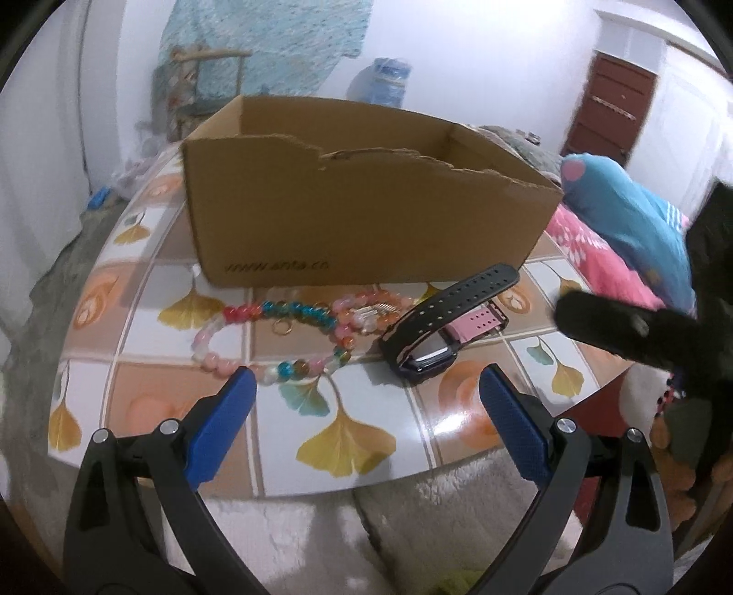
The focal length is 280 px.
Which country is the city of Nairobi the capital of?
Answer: Nairobi is the capital of Kenya.
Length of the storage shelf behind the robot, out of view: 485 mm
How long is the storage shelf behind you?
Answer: The storage shelf behind me is 485 mm long.
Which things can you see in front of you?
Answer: I can see an open cardboard box, beaded bracelets, a black strap with holes, a tiled-pattern table with leaf designs, a blue cushion-like item, pink fabric, a chair and a brown door.
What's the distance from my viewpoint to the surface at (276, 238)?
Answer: The estimated depth of the surface at (276, 238) from the camera is 17 cm.
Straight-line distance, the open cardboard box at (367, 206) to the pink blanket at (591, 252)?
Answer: In the real scene, the open cardboard box at (367, 206) and the pink blanket at (591, 252) are separated by 43 cm, point to point.
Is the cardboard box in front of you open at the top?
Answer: Yes, the top of the cardboard box is open.
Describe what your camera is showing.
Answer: A gripper is reaching towards a leaf-patterned table that holds colourful beaded jewellery, a dark strap and a brown cardboard box, with a room in the background.
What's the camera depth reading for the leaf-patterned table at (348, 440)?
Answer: Relative to the camera, the leaf-patterned table at (348, 440) sits at a depth of 15 cm.
